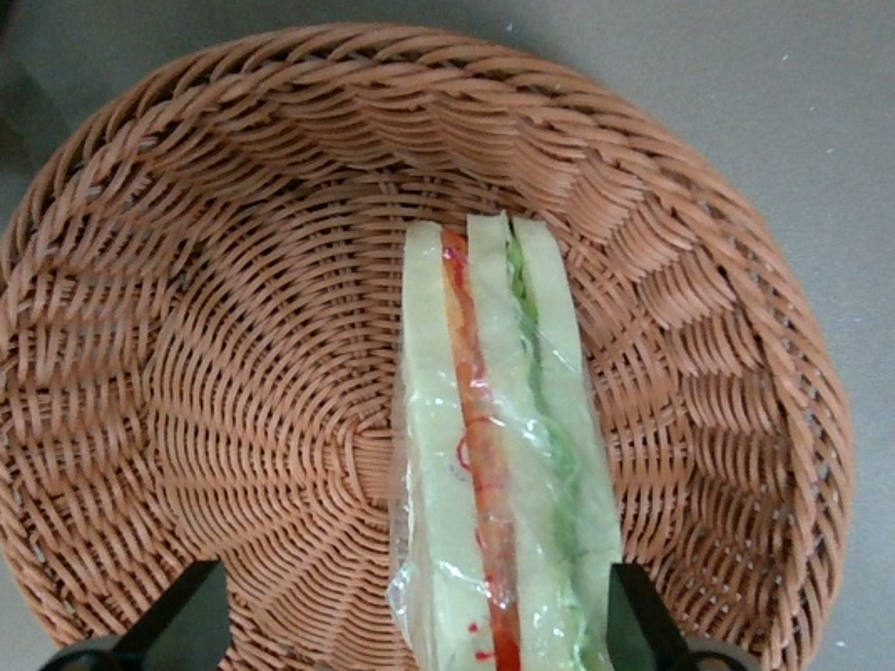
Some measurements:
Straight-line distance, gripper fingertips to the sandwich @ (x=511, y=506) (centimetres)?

2.8

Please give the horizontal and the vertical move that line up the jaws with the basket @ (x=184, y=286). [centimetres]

9.7 left; 6.7 up

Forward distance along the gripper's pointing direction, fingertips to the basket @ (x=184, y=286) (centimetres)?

9.8

